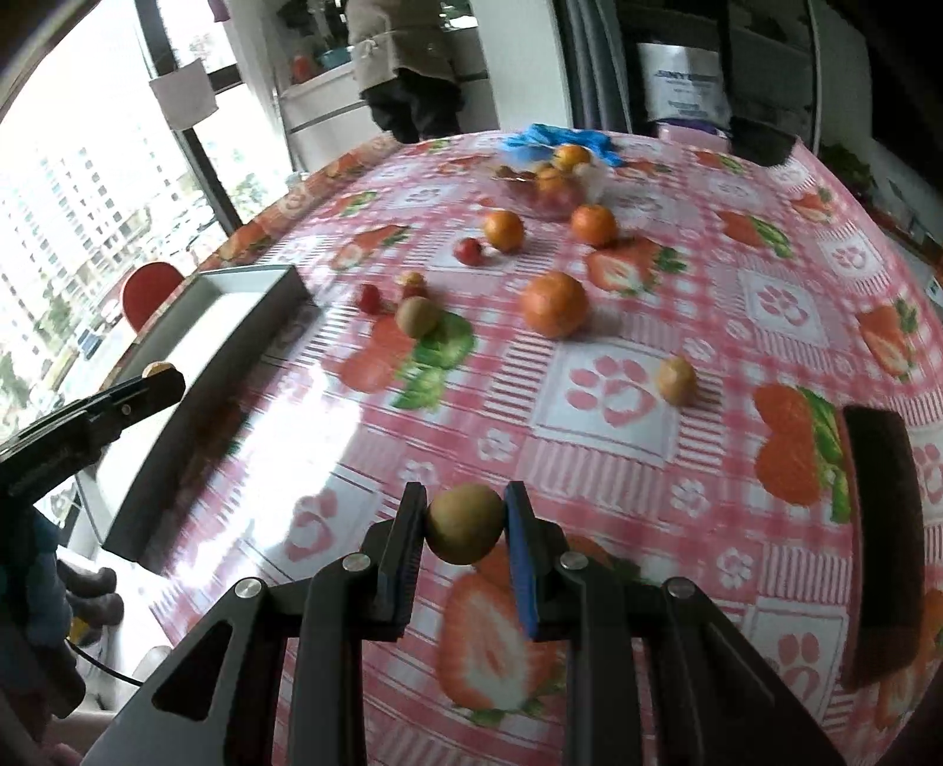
From the orange fruit at pixel (554, 304) to the small brownish-yellow fruit at pixel (466, 514) it is 13.2 cm.
The image puts the tan round fruit at pixel (417, 314) at a depth of 22.0 cm.
The tan round fruit at pixel (417, 314) is roughly 2.7 cm across.
